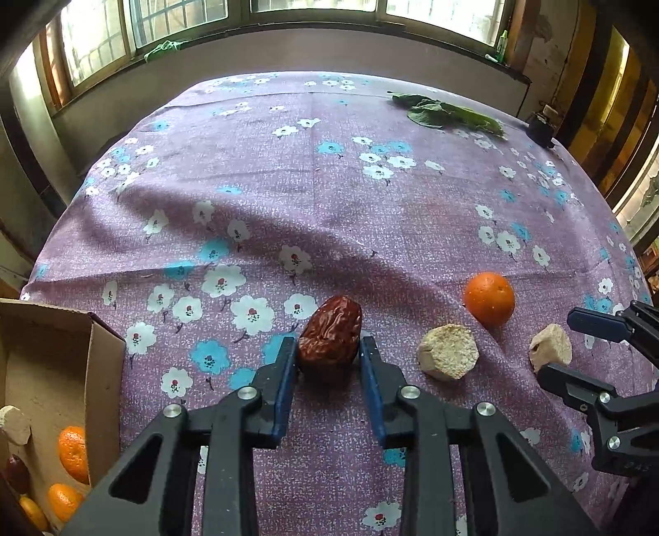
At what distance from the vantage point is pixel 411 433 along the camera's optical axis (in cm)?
6.4

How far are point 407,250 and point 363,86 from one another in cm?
36.2

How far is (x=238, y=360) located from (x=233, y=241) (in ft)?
0.254

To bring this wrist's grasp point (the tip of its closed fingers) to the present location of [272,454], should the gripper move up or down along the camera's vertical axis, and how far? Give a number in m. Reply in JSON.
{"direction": "down", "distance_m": 0.051}

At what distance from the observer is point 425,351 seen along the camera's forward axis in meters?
0.118

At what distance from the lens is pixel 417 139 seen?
0.249 meters

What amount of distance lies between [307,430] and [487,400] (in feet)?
0.335

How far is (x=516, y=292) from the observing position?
0.149m

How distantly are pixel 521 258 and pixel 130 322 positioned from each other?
298mm

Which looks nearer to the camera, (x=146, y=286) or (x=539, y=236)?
(x=146, y=286)

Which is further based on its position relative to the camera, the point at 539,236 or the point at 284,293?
the point at 539,236

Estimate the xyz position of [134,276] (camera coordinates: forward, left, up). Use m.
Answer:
(0.141, 0.139, 0.001)

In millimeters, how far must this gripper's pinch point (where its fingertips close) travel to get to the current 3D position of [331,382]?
22

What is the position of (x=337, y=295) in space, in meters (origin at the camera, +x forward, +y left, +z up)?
(0.131, -0.004, -0.009)

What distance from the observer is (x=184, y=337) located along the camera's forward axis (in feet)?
0.418

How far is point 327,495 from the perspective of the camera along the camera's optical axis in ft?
0.291

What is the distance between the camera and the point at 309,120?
10.20 inches

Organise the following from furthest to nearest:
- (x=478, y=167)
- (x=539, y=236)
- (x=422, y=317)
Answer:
(x=478, y=167) > (x=539, y=236) > (x=422, y=317)

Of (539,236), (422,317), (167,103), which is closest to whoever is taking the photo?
(422,317)

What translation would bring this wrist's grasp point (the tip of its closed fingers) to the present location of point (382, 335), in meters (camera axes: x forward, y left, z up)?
(0.003, -0.030, 0.004)

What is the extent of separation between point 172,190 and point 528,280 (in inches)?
11.51

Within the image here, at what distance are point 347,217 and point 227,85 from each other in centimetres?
41.2

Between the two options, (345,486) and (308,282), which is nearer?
(345,486)

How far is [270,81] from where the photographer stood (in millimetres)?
352

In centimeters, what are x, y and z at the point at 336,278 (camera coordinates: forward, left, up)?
(14.6, -0.4, -0.1)

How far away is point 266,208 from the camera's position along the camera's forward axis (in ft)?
0.492

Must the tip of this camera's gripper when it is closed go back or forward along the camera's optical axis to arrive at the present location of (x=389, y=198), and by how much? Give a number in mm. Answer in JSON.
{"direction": "forward", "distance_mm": 59}
